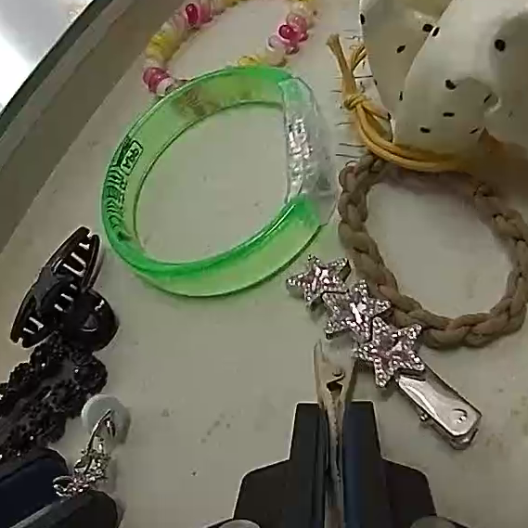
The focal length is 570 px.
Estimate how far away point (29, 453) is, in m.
0.142
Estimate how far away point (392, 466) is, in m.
0.100
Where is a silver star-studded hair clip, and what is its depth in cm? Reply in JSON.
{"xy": [387, 346], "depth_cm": 13.7}
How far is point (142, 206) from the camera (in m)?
0.181
